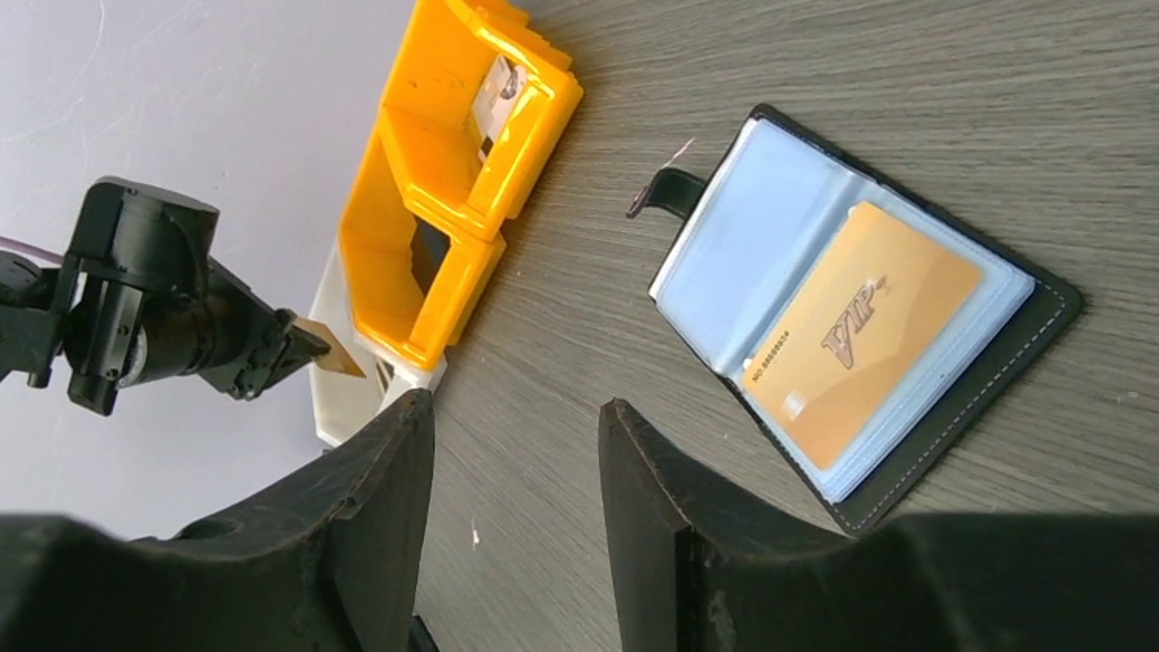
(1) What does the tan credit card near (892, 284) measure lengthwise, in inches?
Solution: 3.3
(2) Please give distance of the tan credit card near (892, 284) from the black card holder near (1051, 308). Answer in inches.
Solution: 1.8
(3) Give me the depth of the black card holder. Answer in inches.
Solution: 7.4
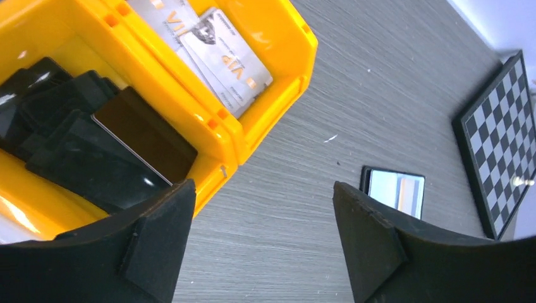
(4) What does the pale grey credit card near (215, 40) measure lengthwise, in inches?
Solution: 3.5
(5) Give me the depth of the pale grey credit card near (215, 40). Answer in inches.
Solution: 10.4
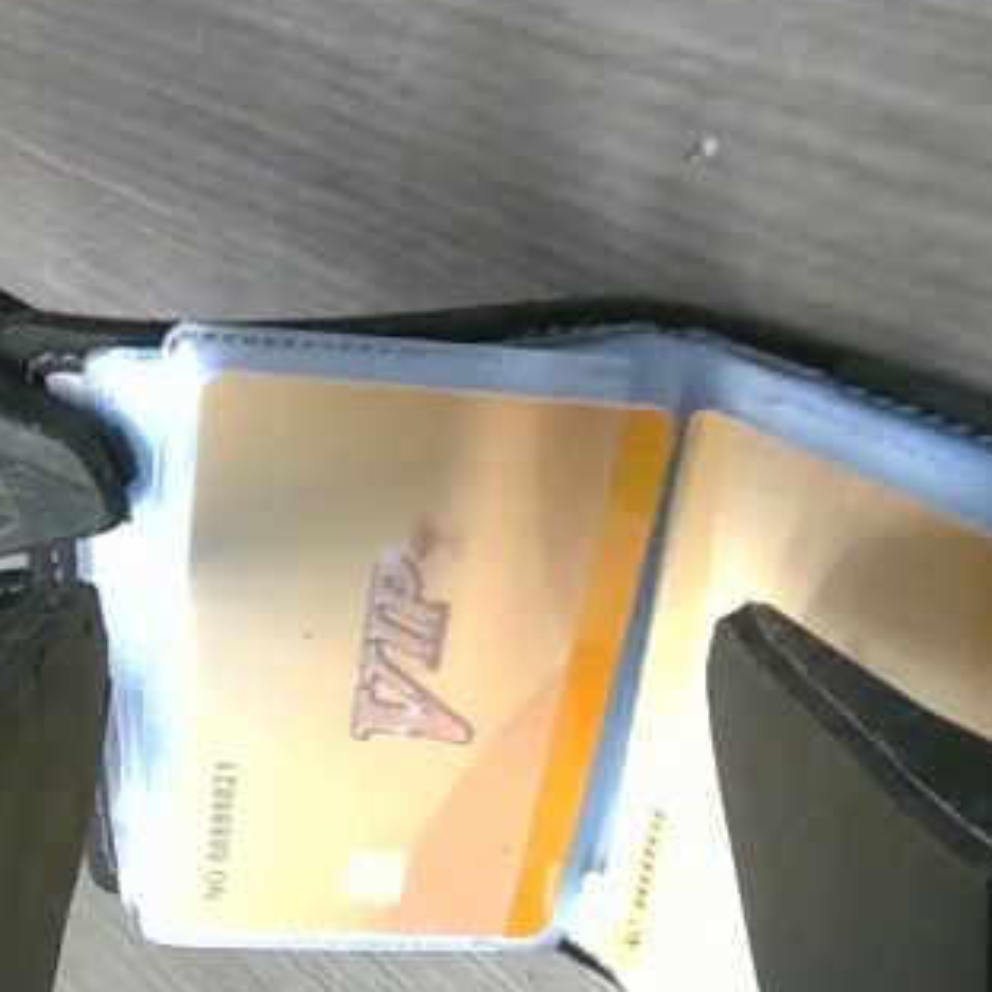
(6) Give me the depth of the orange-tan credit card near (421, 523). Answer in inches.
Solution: 6.2
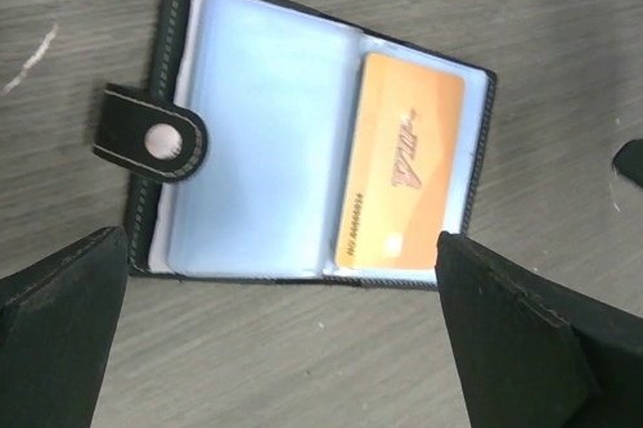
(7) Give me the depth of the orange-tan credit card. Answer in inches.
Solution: 9.0
